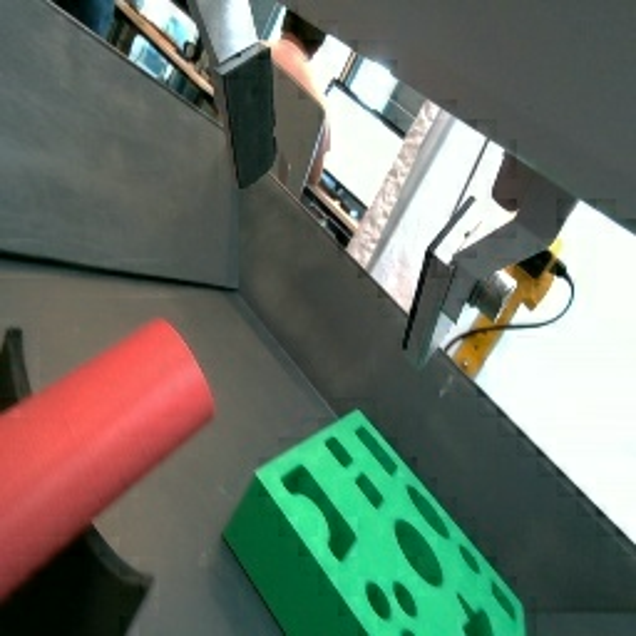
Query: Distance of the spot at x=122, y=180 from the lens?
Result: Its depth is about 45.4 centimeters.
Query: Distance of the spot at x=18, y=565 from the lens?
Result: Its depth is about 13.2 centimeters.
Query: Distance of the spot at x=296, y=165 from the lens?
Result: Its depth is about 160.5 centimeters.
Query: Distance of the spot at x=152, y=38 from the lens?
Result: Its depth is about 240.3 centimeters.
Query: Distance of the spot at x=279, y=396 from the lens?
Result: Its depth is about 49.0 centimeters.
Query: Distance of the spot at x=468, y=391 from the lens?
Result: Its depth is about 51.5 centimeters.
